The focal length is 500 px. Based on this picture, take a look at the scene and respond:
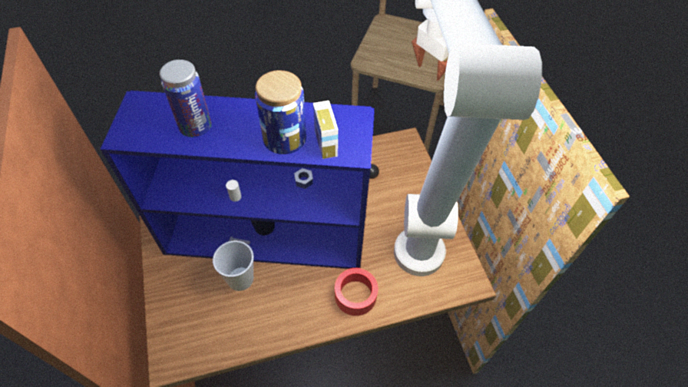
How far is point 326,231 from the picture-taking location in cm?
131.1

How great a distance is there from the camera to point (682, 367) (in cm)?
193.3

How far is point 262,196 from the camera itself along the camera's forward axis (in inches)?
44.28

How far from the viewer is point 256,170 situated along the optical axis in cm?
116.5

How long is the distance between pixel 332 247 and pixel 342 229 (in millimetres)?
61

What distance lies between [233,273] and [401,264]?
0.42 m

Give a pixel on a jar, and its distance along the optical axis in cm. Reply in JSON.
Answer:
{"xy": [281, 111], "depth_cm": 83.3}

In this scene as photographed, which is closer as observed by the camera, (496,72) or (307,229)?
(496,72)

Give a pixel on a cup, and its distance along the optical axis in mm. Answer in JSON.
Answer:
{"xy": [234, 264], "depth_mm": 1239}

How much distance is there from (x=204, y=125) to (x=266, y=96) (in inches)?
6.97

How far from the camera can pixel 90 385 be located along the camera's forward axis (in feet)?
3.13

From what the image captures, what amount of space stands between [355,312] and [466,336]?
87.5 cm

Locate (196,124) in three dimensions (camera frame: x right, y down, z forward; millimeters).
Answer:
(-270, -128, 921)

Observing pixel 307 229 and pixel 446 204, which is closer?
pixel 446 204

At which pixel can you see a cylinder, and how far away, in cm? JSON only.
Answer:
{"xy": [233, 190], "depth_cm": 108.2}

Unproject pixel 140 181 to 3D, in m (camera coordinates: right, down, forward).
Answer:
(-0.441, -0.026, 1.083)

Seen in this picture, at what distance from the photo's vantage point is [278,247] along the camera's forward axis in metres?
1.28

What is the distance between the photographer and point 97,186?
122.4 cm

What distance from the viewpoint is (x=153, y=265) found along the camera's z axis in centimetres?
126.0

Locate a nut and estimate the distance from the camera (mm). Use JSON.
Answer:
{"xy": [303, 174], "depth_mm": 1150}

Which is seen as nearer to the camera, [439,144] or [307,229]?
[439,144]
